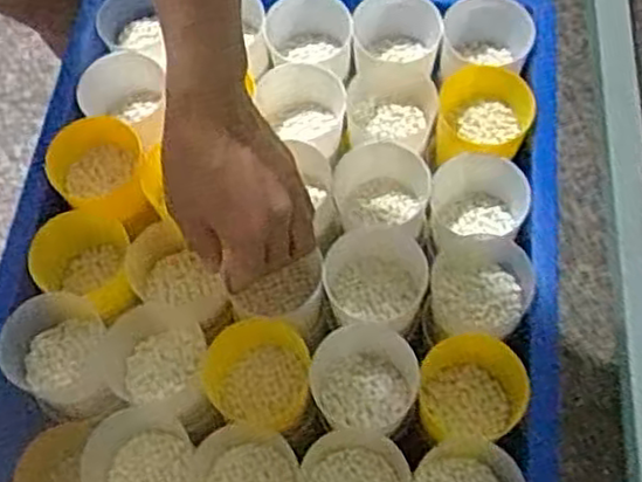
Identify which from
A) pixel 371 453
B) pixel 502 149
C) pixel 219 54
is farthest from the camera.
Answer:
pixel 502 149

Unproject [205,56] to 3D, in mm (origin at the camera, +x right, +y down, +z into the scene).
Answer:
(-58, -92, 403)

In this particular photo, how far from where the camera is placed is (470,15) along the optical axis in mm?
655

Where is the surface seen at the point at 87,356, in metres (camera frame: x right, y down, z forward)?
(-0.148, 0.073, 0.519)

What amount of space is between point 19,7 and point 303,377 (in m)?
0.380

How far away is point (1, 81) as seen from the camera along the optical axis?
1.159 meters

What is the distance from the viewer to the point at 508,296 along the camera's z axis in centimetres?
53.1

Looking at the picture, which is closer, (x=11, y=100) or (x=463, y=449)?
(x=463, y=449)

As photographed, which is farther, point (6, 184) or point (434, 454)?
point (6, 184)

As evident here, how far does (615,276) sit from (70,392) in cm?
71.1

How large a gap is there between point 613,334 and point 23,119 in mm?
839

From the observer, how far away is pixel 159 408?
0.515 metres

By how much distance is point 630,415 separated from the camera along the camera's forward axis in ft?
3.017

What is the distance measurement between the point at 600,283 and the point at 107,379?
2.386ft

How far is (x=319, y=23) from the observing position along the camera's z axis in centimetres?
64.3

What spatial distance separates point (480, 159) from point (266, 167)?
0.189 metres

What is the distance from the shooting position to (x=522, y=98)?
563 millimetres

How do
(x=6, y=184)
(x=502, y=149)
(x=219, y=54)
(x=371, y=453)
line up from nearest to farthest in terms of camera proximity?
(x=219, y=54)
(x=371, y=453)
(x=502, y=149)
(x=6, y=184)

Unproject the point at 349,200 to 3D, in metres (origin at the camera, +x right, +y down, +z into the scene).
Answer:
(0.020, -0.029, 0.572)

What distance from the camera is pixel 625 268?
951 mm

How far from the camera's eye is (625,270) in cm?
95.6

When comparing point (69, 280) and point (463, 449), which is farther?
point (69, 280)

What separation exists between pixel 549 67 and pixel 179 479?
390mm
